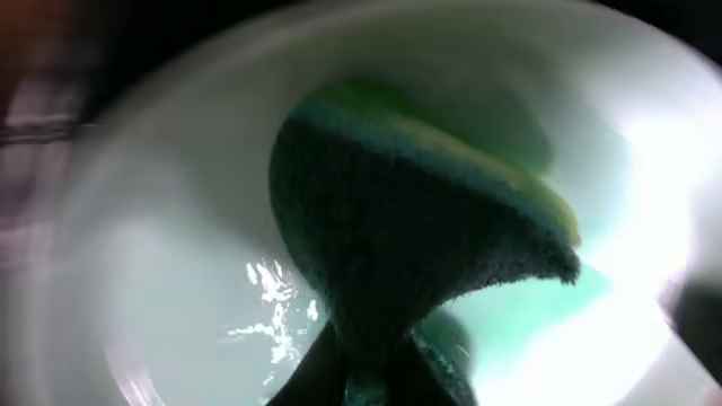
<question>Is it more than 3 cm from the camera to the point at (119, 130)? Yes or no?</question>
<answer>Yes</answer>
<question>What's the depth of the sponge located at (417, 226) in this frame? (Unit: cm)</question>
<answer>7.8</answer>
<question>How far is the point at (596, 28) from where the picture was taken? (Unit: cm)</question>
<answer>8.0</answer>
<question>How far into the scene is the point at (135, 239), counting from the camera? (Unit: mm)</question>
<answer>94</answer>
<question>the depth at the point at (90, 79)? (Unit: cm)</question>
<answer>7.7</answer>
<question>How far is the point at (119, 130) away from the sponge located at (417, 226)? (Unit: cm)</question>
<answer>7.0</answer>
